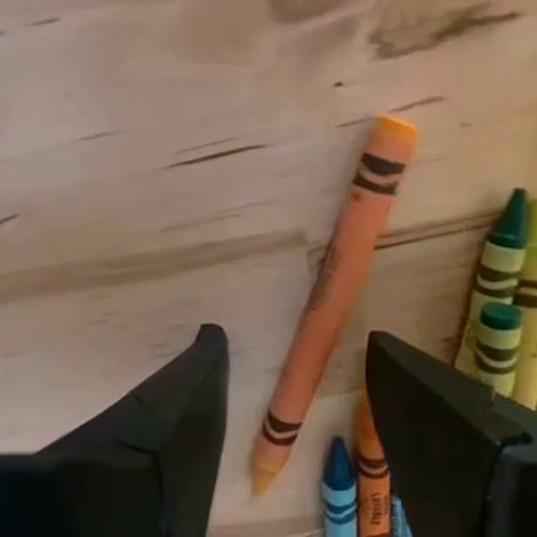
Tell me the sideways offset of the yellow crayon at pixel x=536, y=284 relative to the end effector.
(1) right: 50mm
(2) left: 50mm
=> 1
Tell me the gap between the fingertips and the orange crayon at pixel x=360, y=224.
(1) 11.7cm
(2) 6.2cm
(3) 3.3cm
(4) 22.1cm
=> 3
